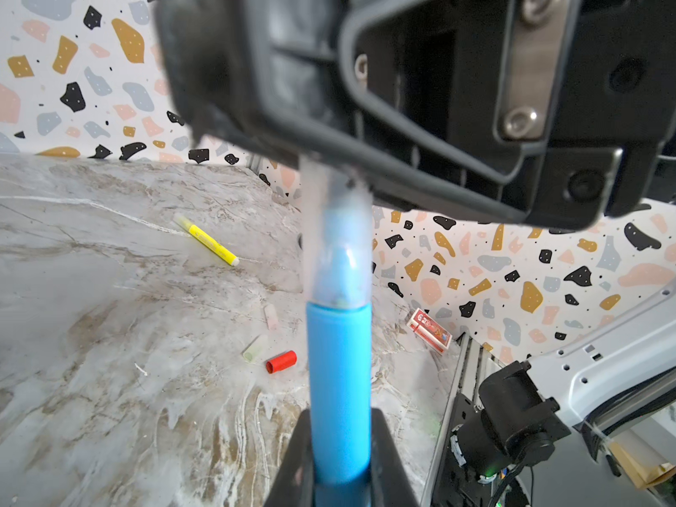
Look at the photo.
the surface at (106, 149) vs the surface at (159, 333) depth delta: 23.4 cm
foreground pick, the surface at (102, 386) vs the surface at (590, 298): the surface at (102, 386)
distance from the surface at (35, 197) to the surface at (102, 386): 29.2 cm
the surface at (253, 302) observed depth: 43.4 cm
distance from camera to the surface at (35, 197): 39.6 cm
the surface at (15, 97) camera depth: 44.0 cm
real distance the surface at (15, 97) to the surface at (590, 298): 102.5 cm
